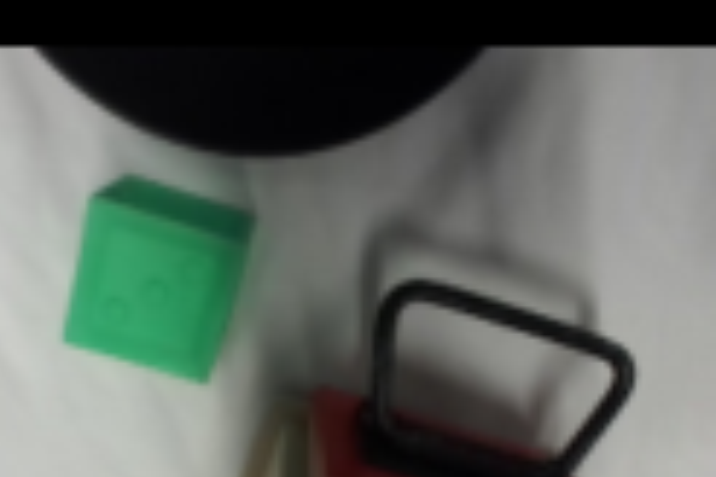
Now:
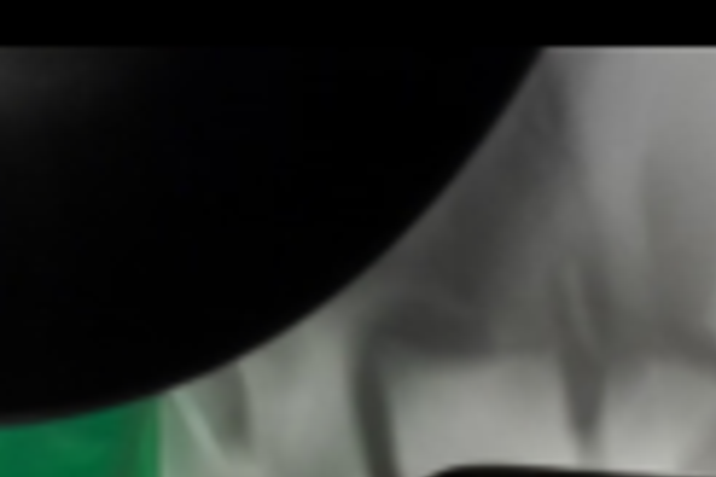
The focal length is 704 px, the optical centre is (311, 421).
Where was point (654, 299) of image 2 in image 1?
[536, 231]
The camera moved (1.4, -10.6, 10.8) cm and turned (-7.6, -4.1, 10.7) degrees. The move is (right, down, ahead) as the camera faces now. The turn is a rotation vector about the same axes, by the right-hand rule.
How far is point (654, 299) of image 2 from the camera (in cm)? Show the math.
Match in image 1: (536, 231)
Lens distortion: small
Without the rotation = (536, 231) rotated by (7.6, 4.1, -10.7) degrees = (554, 73)
Parallax in y = 73 − 299 = -226 px
Pixels from centre = 73 − 421 = -348 px
Depth = (focal length × move down − pixels from centre × move ahead) ÷ parallax = (704 × (-10.6) − (-348) × 10.8) ÷ (-226) = (-7462.4 − (-3758.4)) ÷ (-226) = -3704 ÷ (-226) = 16.4 cm
